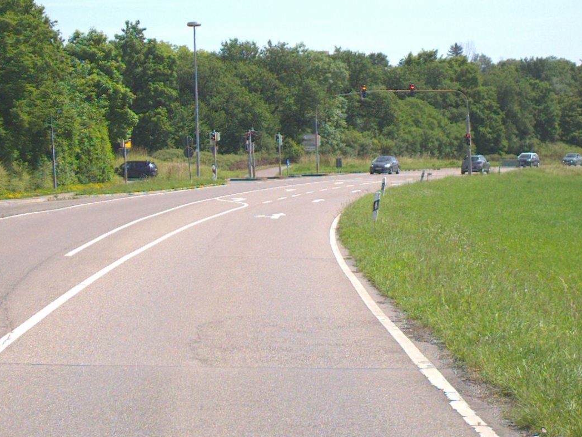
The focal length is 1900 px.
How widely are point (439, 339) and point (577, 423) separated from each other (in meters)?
6.10

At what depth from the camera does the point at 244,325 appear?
18063 mm

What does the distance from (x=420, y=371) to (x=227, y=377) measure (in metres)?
1.62

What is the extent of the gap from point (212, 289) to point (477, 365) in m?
9.09

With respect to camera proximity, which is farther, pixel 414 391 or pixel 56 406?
pixel 414 391

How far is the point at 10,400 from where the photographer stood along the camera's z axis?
476 inches

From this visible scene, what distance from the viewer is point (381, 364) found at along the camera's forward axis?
14.8 meters

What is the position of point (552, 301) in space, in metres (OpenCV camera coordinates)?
(2.59, 0.82, 19.06)

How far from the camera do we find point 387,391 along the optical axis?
1302 cm

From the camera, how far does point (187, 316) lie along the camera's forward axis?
19.2 meters

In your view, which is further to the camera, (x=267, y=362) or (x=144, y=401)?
(x=267, y=362)

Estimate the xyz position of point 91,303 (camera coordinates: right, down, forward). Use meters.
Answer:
(-2.17, 0.92, 20.61)

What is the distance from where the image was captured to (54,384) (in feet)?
42.3

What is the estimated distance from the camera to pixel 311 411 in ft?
39.1

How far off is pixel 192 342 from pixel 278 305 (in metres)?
4.29

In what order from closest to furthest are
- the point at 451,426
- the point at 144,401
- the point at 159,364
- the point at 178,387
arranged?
1. the point at 451,426
2. the point at 144,401
3. the point at 178,387
4. the point at 159,364

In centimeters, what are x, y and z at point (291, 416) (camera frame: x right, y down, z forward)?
(0, 119, 1152)

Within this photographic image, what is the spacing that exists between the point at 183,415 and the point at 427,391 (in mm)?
2127

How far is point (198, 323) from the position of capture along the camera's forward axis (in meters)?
18.4

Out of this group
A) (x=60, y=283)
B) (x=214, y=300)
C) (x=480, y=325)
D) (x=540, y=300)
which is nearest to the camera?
(x=480, y=325)

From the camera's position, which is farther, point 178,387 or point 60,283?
point 60,283

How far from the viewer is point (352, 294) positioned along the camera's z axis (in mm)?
22738

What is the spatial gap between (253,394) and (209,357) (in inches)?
101
